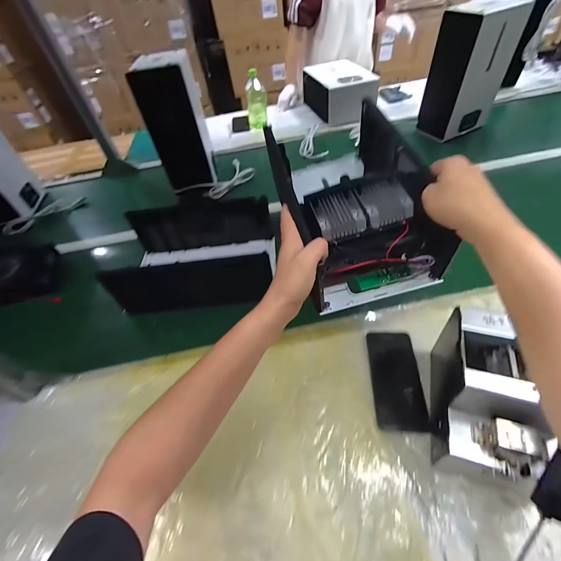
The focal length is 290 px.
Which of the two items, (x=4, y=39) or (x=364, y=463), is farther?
(x=4, y=39)

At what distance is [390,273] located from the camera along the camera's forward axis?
46.9 cm

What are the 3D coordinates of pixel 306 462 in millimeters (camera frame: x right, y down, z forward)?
(37, 263, 420)

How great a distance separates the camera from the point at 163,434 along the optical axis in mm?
302

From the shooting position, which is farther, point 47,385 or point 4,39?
point 4,39

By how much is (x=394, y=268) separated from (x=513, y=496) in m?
0.33

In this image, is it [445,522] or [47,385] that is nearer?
[445,522]

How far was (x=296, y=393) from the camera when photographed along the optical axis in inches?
19.22

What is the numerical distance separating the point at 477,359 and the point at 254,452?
352 mm

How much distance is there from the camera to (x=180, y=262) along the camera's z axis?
56.7 cm

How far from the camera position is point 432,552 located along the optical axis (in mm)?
346

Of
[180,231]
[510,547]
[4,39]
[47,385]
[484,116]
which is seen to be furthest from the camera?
[4,39]

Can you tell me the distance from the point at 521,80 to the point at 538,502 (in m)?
1.63

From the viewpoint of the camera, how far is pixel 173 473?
298 millimetres

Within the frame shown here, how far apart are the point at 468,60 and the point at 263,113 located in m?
0.71

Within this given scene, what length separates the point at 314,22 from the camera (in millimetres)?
1208

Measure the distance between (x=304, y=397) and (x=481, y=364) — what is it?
0.26 metres

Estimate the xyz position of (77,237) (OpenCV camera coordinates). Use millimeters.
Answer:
(-746, -160, 1073)

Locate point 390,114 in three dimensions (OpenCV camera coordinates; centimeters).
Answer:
(43.6, -65.9, 116.0)

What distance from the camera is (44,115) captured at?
2.06 metres

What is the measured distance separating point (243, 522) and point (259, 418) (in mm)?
129

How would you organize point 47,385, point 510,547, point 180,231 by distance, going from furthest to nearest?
point 180,231, point 47,385, point 510,547

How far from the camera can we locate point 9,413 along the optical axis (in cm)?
48.9
